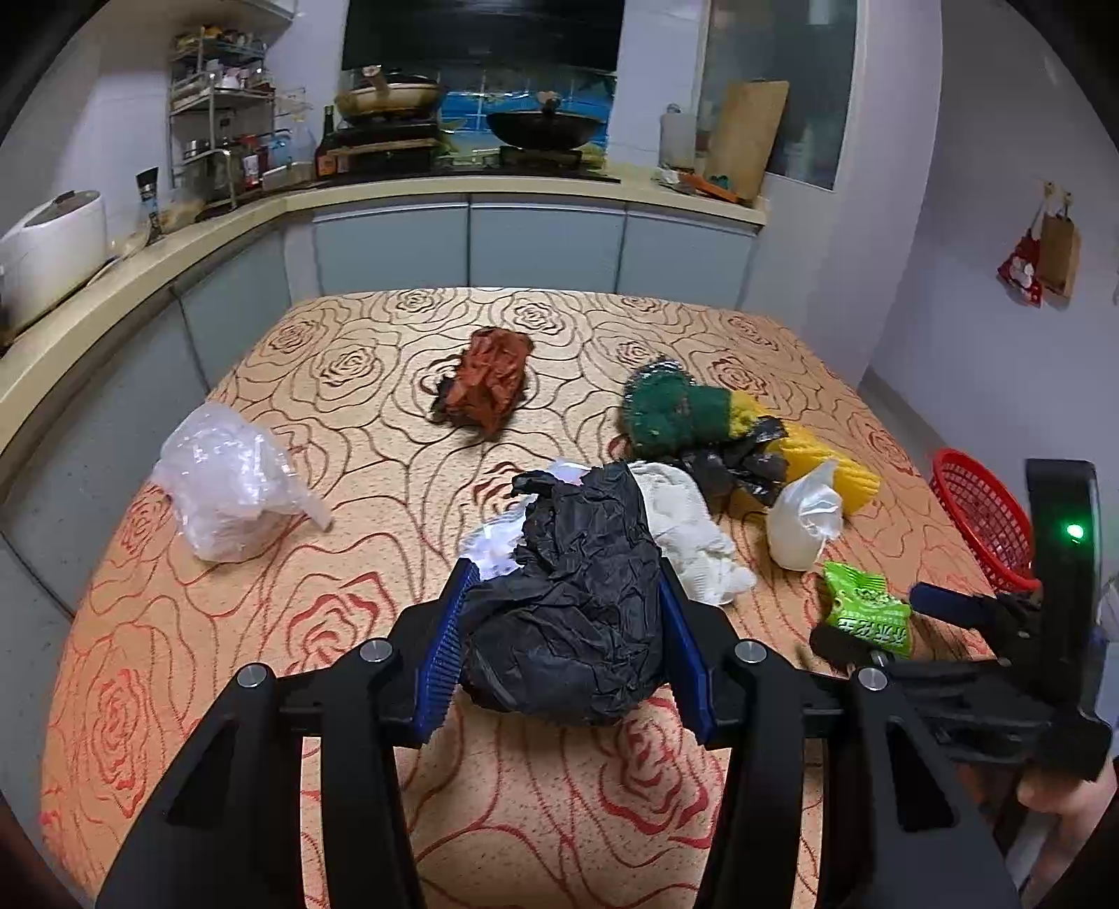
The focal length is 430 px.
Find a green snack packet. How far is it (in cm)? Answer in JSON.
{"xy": [864, 607], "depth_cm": 17.8}
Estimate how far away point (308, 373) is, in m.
0.327
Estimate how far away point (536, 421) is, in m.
0.299
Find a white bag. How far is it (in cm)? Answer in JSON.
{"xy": [806, 516], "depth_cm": 17.8}
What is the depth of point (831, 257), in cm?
74.7
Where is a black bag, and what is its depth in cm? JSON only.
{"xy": [561, 639], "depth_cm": 9.0}
